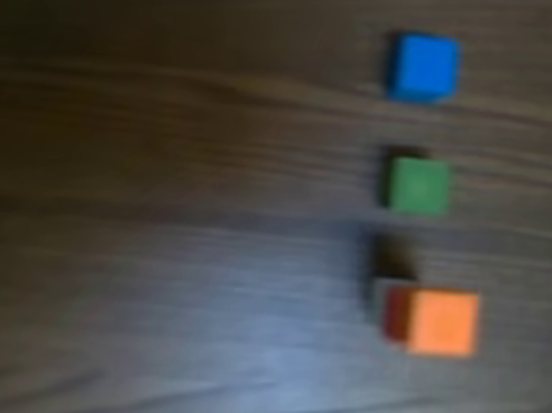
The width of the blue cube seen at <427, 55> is 3.2 cm.
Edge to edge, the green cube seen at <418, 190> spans 2.9 cm.
